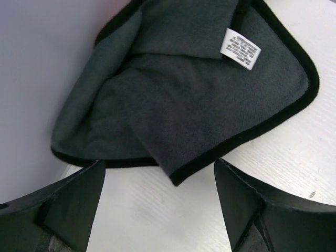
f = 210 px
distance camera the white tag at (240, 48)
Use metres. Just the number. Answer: 0.171
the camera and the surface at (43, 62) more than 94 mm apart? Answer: yes
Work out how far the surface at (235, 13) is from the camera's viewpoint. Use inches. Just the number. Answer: 6.9
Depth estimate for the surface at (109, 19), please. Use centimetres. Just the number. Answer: 21.3
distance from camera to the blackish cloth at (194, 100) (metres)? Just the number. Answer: 0.192
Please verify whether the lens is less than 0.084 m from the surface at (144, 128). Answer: no
